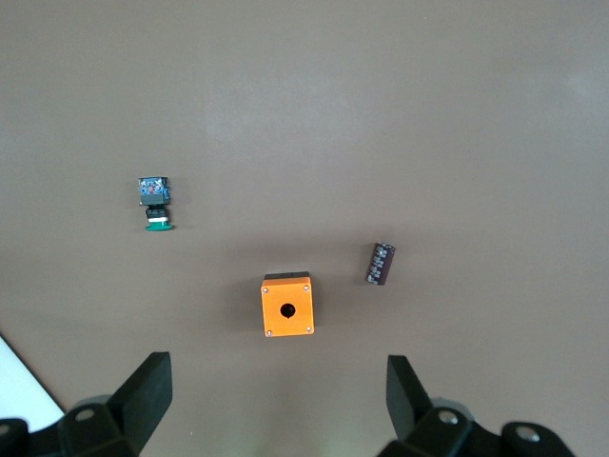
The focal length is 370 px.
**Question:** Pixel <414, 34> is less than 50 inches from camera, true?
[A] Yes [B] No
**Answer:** [A] Yes

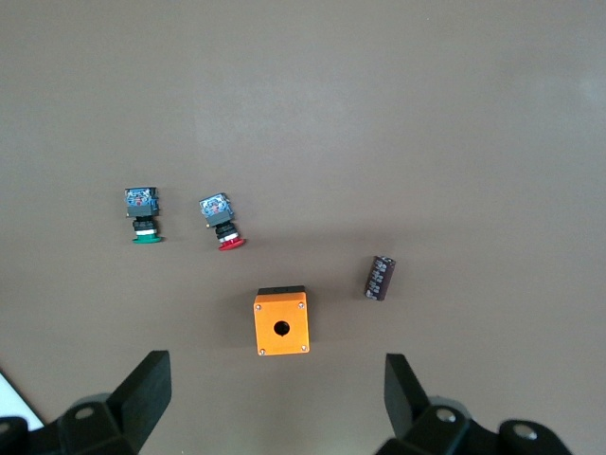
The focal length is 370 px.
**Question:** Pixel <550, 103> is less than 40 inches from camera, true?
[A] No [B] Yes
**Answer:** [B] Yes

